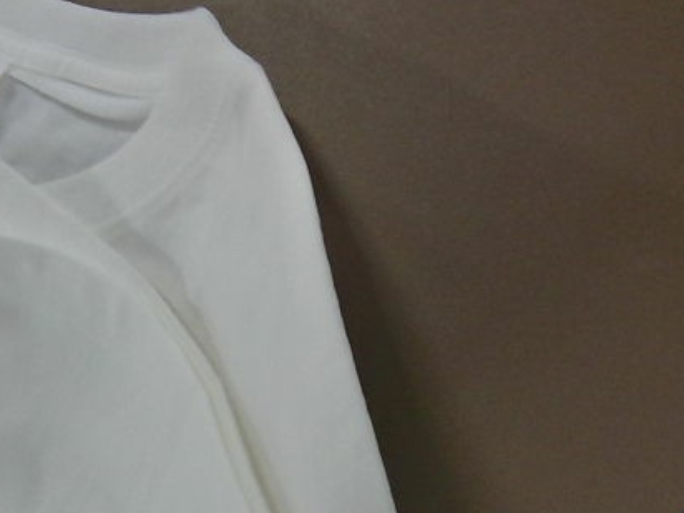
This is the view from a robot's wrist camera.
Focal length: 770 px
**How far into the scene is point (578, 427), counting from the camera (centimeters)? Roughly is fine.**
23 cm

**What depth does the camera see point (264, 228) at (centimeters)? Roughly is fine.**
23 cm

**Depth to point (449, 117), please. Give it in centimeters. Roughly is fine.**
25 cm

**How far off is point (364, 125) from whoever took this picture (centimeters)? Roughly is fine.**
25 cm

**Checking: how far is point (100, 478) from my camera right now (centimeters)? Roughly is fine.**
25 cm

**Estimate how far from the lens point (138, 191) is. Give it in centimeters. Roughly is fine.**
25 cm

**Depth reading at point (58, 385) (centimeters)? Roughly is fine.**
25 cm

